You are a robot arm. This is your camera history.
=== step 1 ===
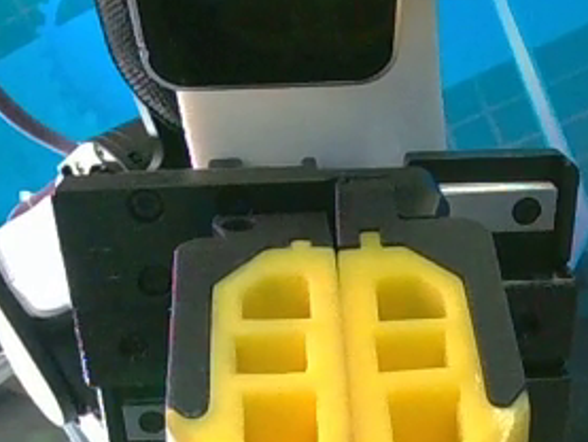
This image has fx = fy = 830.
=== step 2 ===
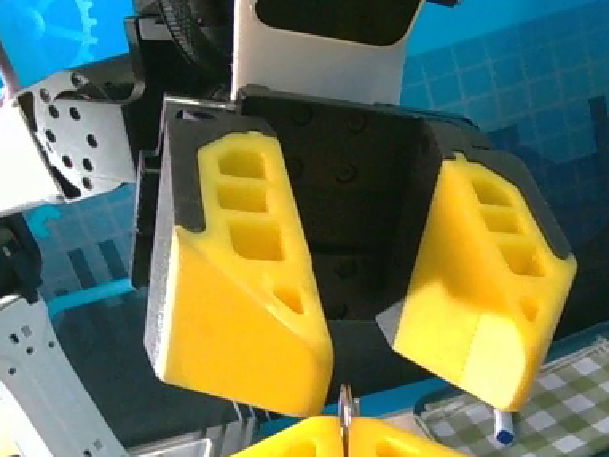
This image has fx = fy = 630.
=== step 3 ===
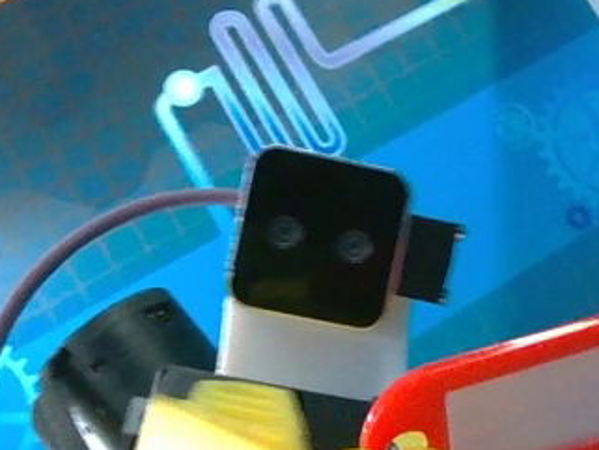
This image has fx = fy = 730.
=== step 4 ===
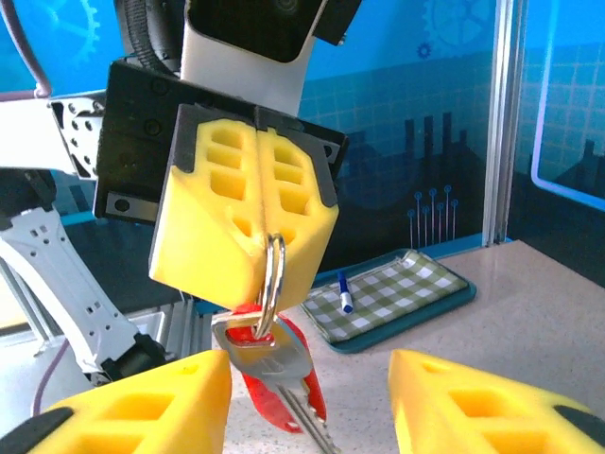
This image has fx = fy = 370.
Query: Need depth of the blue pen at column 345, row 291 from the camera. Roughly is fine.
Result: 72 cm, roughly.
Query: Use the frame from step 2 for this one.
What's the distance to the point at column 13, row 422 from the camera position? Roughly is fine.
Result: About 48 cm from the camera.
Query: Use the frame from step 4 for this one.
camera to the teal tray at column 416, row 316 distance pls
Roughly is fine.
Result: It's roughly 65 cm from the lens.
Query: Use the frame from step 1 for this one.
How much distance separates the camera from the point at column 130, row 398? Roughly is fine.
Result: Looks like 17 cm.
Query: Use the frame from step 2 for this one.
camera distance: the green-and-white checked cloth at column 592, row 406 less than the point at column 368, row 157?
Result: no
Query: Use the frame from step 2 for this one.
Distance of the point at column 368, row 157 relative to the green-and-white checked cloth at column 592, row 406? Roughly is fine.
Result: Roughly 60 cm in a straight line.
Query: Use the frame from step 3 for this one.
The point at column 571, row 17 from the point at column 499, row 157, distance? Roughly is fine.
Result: The distance is about 19 cm.
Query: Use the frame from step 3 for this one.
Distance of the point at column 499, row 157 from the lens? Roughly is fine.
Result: About 78 cm from the camera.
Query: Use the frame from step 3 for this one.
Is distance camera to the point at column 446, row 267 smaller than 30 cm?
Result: yes
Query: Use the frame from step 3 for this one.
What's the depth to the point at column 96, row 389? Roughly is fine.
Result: Looks like 25 cm.
